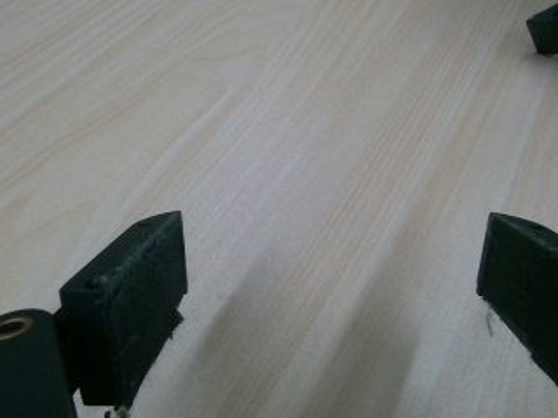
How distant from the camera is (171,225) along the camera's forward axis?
89mm

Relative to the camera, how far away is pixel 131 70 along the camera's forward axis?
6.85 inches

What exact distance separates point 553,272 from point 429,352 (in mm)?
60

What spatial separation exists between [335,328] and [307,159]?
0.07 meters

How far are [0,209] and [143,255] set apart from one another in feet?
0.32

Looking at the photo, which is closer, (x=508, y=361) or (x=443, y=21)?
(x=508, y=361)

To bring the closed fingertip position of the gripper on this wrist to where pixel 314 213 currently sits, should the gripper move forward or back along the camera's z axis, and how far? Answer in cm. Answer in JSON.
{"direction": "forward", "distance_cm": 2.9}

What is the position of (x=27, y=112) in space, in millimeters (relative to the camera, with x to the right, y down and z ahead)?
(-104, -40, 161)

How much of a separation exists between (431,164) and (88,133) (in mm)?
141

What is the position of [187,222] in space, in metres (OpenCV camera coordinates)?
(-0.033, 0.005, 0.139)

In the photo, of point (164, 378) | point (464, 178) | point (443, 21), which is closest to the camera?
point (164, 378)

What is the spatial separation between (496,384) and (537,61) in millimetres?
161

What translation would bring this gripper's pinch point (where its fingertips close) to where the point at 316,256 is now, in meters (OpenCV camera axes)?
(-0.003, 0.009, 0.021)

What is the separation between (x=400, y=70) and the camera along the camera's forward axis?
17.9cm

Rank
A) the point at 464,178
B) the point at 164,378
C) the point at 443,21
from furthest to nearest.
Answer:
1. the point at 443,21
2. the point at 464,178
3. the point at 164,378

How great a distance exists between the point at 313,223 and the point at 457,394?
7.2 cm

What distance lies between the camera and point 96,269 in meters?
0.07

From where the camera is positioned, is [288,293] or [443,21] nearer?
[288,293]

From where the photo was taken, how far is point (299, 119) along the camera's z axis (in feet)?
0.53

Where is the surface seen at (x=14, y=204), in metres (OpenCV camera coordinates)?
(-0.095, -0.002, 0.141)

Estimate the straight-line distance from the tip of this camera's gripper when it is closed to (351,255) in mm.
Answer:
25

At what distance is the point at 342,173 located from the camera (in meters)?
0.15

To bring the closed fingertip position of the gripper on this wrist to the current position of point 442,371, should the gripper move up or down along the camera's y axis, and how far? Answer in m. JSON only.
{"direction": "down", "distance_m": 0.044}

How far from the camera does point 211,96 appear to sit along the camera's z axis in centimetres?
16.8

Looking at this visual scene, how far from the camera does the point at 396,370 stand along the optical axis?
0.12m

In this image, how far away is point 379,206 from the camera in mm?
144
